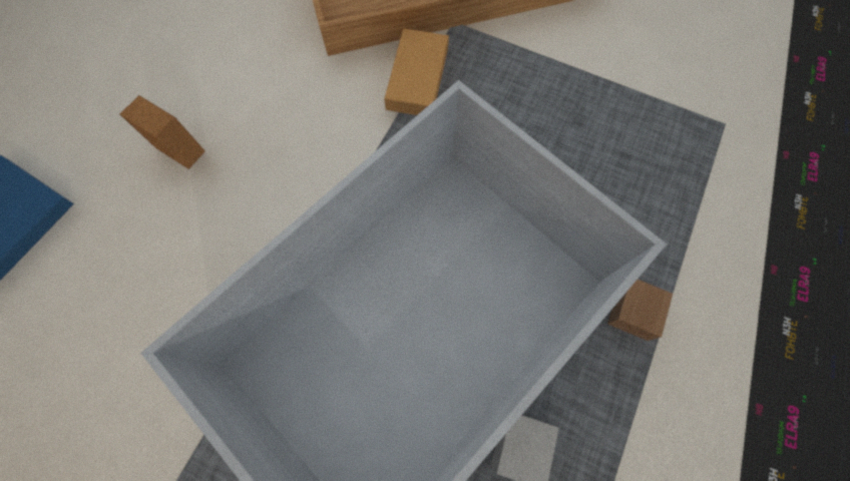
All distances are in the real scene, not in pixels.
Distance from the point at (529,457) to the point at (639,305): 13.9 centimeters
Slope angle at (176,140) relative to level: 90 deg
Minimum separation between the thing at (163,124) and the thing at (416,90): 16.9 centimeters
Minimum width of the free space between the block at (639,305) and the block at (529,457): 9.2 centimeters
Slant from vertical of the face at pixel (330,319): 90 deg
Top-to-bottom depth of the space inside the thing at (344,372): 9.3 centimeters
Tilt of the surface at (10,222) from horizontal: 0 deg
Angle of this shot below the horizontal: 70 deg
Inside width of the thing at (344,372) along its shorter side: 16.4 centimeters
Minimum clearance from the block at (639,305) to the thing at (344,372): 1.0 centimeters
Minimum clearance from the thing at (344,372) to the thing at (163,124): 15.7 centimeters
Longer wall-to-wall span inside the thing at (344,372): 25.3 centimeters
